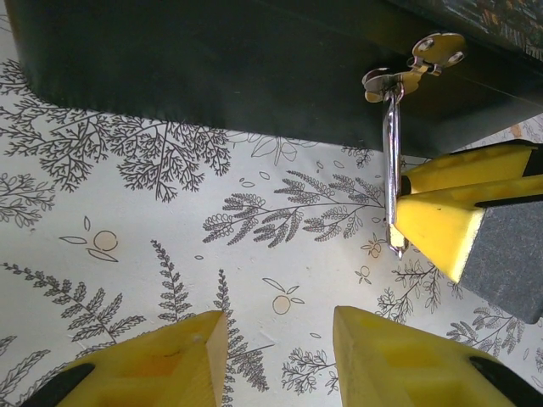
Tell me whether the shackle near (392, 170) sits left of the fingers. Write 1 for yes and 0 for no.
0
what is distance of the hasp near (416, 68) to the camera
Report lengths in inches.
4.6 inches
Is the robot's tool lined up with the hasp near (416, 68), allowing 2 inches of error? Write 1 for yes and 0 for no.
0
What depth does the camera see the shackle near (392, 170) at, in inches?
5.7 inches
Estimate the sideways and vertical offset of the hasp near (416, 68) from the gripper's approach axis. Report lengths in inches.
1.9 inches right, 2.5 inches up
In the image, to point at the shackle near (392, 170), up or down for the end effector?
up
